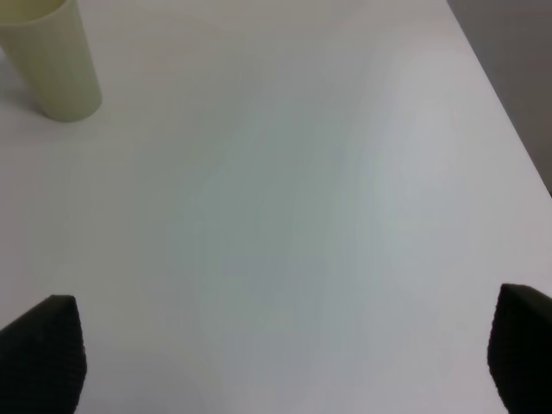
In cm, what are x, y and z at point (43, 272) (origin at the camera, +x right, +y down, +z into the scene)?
(-14.9, 4.2, 33.7)

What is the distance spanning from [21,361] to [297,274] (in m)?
0.268

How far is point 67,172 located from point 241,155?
0.422 feet

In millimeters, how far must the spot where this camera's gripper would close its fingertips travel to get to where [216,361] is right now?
204

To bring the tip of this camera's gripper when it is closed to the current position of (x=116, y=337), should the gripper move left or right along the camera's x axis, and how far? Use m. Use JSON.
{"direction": "left", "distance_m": 0.098}

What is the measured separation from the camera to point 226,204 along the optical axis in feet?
1.245

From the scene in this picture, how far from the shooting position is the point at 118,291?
0.333 meters

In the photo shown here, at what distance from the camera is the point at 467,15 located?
72.4 cm

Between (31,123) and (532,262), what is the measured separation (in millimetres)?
386

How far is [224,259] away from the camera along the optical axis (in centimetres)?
35.2

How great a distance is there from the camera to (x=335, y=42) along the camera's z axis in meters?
0.502

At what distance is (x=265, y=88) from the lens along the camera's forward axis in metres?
0.457

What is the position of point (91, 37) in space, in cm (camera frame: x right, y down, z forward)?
(-16.9, -15.5, 48.2)

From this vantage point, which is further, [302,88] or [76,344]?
[302,88]

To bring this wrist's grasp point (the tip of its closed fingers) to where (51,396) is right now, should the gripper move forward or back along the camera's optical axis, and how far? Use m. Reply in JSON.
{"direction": "back", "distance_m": 0.036}

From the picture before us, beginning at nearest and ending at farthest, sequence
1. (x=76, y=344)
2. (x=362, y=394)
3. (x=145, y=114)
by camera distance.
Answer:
(x=76, y=344) < (x=362, y=394) < (x=145, y=114)

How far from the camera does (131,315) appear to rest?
1.063 ft

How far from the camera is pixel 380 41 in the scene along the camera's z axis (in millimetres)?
508

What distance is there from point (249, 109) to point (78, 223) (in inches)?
6.52

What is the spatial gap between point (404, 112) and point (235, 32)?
0.583ft

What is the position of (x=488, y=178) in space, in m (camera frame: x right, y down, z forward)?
(0.164, -0.023, 0.412)

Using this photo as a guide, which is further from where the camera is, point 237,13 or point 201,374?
point 237,13

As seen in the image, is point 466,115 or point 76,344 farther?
point 466,115

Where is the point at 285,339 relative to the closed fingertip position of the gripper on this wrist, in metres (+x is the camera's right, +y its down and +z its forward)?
(0.002, 0.051, 0.201)

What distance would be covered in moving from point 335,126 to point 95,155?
0.628ft

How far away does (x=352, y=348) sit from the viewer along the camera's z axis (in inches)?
12.66

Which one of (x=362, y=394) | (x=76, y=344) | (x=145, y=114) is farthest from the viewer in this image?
(x=145, y=114)
